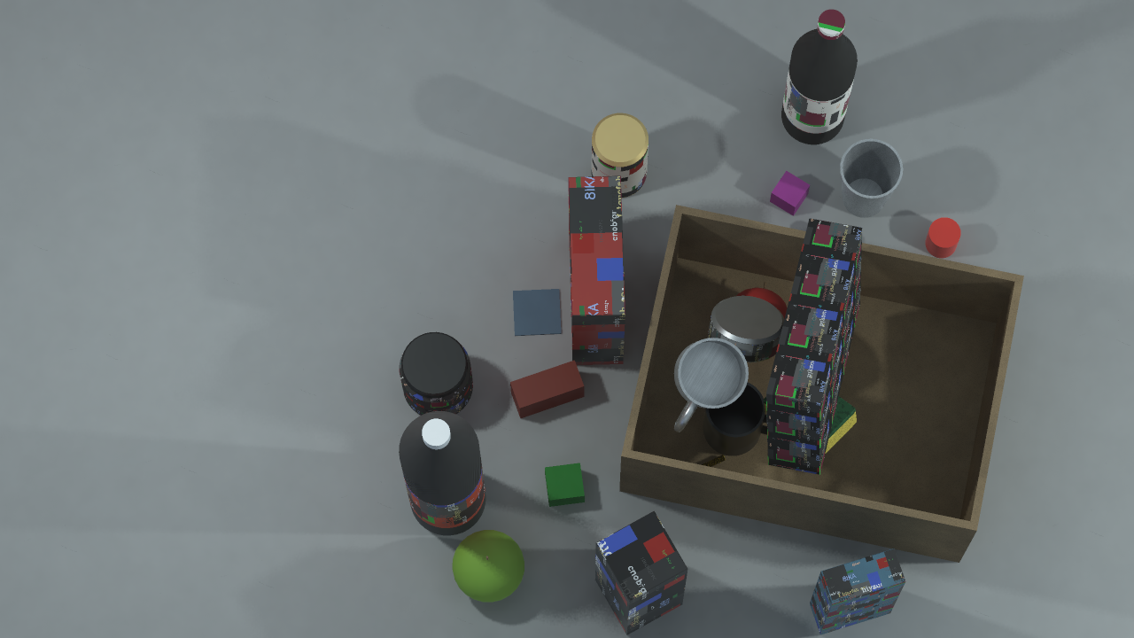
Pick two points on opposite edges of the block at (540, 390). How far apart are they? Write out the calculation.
Physical size ~ 8.2 cm
Endpoints: (513, 400), (581, 377)
Size in the image = sqrt((581 - 513)**2 + (400 - 377)**2) = 72 px
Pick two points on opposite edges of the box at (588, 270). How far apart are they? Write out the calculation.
Physical size ~ 5.9 cm
Endpoints: (569, 271), (623, 269)
Size in the image = sqrt((623 - 569)**2 + (271 - 269)**2) = 54 px
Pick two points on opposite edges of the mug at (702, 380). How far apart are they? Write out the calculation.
Physical size ~ 7.7 cm
Endpoints: (685, 348), (717, 408)
Size in the image = sqrt((717 - 685)**2 + (408 - 348)**2) = 68 px
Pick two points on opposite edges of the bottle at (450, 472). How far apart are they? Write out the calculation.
Physical size ~ 8.5 cm
Endpoints: (404, 478), (481, 468)
Size in the image = sqrt((481 - 404)**2 + (478 - 468)**2) = 78 px
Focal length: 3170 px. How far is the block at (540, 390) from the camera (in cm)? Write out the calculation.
Distance = focal length * physical size / size in the image = 3170 * 8.2 / 72 = 361.0 cm
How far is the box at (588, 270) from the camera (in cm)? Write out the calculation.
Distance = focal length * physical size / size in the image = 3170 * 5.9 / 54 = 346.4 cm
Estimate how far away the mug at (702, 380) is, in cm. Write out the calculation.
Distance = focal length * physical size / size in the image = 3170 * 7.7 / 68 = 359.0 cm
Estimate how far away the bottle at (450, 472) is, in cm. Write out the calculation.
Distance = focal length * physical size / size in the image = 3170 * 8.5 / 78 = 345.4 cm
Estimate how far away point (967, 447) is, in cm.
368.3
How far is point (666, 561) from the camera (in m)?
3.45
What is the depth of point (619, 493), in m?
3.67
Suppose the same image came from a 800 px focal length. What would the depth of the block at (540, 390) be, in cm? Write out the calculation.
Distance = focal length * physical size / size in the image = 800 * 8.2 / 72 = 91.1 cm
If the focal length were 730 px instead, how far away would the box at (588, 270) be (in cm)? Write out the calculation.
Distance = focal length * physical size / size in the image = 730 * 5.9 / 54 = 79.8 cm
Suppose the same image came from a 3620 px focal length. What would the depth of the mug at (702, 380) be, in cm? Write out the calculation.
Distance = focal length * physical size / size in the image = 3620 * 7.7 / 68 = 409.9 cm
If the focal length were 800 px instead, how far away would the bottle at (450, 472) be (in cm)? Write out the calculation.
Distance = focal length * physical size / size in the image = 800 * 8.5 / 78 = 87.2 cm
